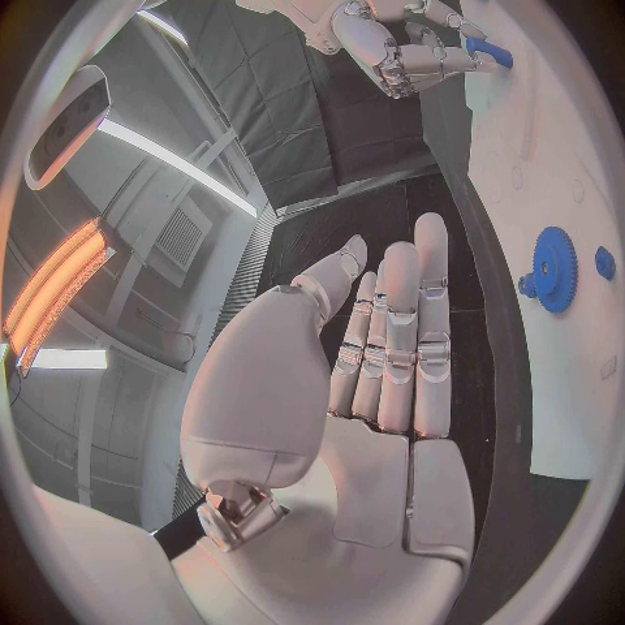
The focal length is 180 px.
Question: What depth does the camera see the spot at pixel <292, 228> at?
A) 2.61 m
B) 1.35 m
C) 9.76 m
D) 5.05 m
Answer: B

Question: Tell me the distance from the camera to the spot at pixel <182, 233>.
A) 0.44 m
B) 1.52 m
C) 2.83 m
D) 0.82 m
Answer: B

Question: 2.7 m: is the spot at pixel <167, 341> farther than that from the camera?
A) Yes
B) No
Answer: B

